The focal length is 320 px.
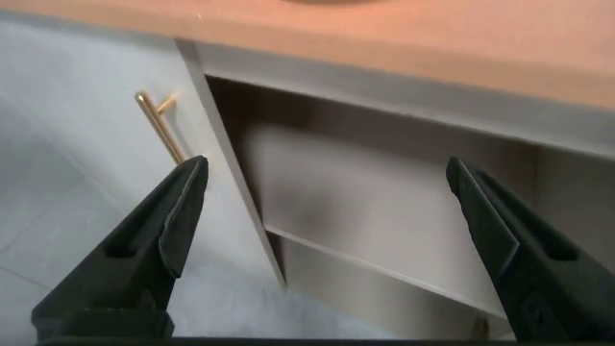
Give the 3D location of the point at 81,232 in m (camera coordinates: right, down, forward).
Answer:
(-0.502, 0.134, 0.695)

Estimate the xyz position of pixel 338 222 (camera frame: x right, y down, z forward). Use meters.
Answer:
(0.054, 0.083, 0.522)

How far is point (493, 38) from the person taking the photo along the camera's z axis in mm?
169

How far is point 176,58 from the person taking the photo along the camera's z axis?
0.26m

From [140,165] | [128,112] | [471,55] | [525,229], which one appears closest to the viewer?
[525,229]

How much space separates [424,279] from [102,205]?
0.70 meters

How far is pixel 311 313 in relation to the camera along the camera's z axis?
82.5cm

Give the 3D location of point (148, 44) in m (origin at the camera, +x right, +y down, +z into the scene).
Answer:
(-0.131, -0.106, 0.258)

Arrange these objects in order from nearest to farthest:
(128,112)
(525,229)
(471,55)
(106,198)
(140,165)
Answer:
1. (525,229)
2. (471,55)
3. (128,112)
4. (140,165)
5. (106,198)

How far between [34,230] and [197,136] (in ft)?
1.69

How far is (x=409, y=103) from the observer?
0.21m

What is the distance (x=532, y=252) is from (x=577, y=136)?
6.00 inches

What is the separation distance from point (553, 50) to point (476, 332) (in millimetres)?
575

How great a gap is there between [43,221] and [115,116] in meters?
0.40

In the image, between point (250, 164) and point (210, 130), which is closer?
point (210, 130)

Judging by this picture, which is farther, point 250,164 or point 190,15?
point 250,164

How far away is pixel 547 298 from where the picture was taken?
73 mm

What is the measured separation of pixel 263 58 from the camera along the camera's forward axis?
23.2 cm

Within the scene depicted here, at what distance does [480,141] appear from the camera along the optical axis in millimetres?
546

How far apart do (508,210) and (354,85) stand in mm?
148

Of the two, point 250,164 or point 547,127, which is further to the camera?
point 250,164

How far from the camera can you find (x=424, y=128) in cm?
57.5

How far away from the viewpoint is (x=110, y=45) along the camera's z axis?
0.918ft
